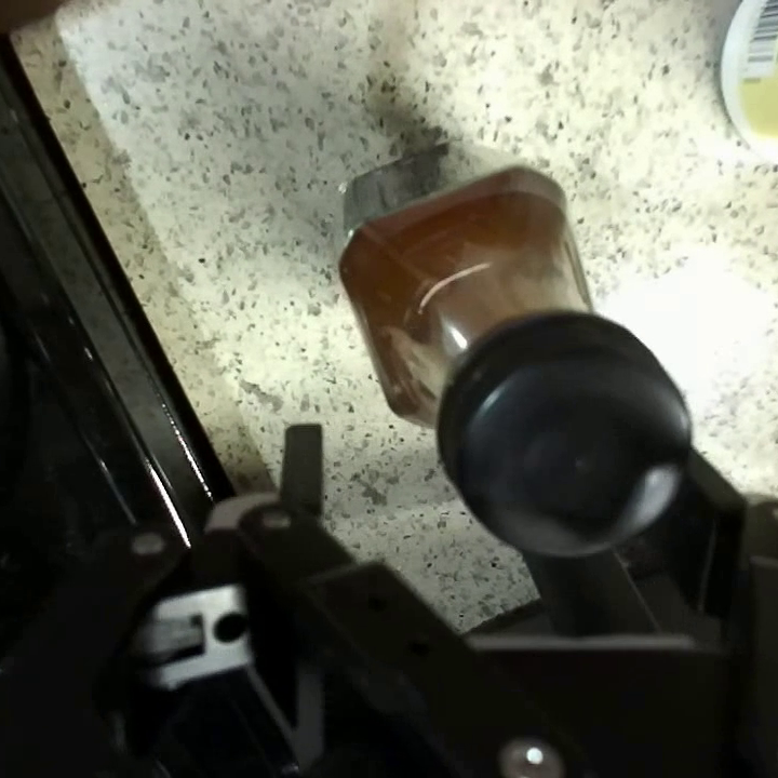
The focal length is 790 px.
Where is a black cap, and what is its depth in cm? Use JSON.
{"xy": [562, 406], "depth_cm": 12.9}
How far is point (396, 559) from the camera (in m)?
0.38
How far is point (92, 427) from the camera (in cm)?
29.4
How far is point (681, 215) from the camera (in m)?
0.33
